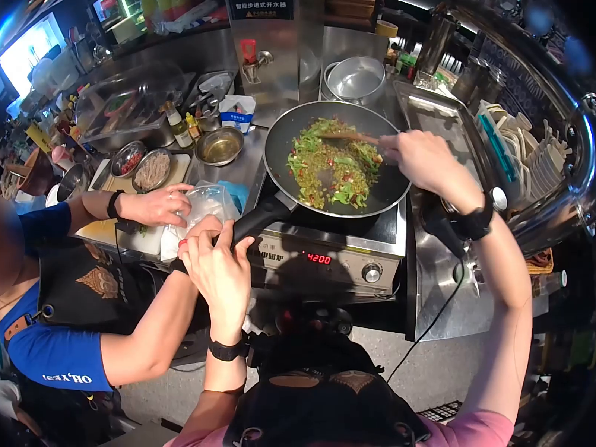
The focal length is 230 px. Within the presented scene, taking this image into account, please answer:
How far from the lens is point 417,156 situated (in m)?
0.249

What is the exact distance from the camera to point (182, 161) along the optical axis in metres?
0.658

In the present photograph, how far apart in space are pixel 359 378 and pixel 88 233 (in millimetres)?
892

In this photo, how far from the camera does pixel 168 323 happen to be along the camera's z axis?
10.84 inches

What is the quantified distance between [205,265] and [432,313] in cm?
46.3

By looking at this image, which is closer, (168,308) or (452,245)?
(452,245)

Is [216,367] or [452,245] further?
[216,367]

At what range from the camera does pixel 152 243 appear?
1.791 ft

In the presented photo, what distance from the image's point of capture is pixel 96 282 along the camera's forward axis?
285 mm

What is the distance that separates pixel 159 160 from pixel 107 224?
292 millimetres

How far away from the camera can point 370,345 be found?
1.227 meters

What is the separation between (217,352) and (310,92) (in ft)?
2.575

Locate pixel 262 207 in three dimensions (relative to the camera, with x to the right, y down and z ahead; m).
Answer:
(-0.056, -0.026, 0.360)

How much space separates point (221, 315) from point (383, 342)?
1.304m

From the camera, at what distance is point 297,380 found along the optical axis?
283 mm

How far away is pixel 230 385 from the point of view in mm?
288

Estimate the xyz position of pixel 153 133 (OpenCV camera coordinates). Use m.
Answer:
(-0.519, -0.330, 0.661)

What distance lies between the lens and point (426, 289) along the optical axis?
43.7cm

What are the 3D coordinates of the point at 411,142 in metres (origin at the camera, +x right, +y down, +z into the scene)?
(0.147, -0.105, 0.257)

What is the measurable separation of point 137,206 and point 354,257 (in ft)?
1.534
